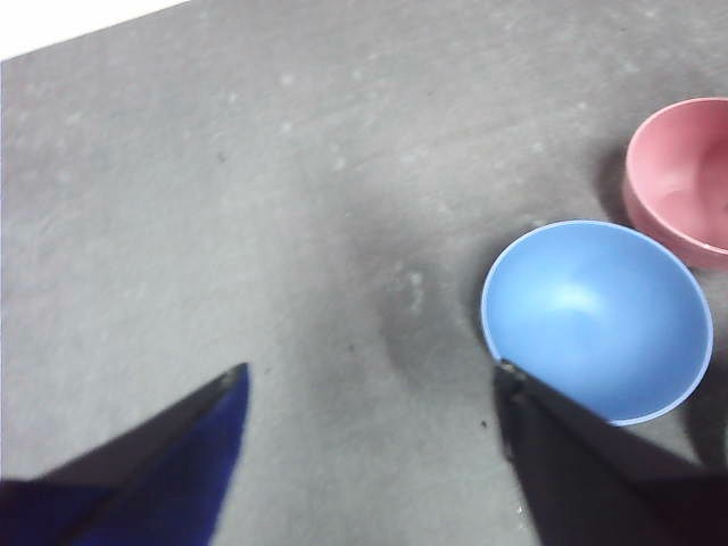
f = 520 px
> Determine whether the spot at column 522, row 461 or the red bowl at column 684, row 176 is closer to the camera.
It's the spot at column 522, row 461.
> Determine whether the blue bowl at column 598, row 319 or the spot at column 410, row 69 is closer to the camera.
It's the blue bowl at column 598, row 319.
> Determine whether the spot at column 226, row 21 or the spot at column 123, row 375 is closer to the camera.
It's the spot at column 123, row 375.
> Determine whether the spot at column 555, row 291 or the spot at column 593, row 129 is closer to the camera.
It's the spot at column 555, row 291.
> What's the distance from my viewpoint to the spot at column 29, row 353? (Unit: cm) Round it.
Depth: 47 cm.
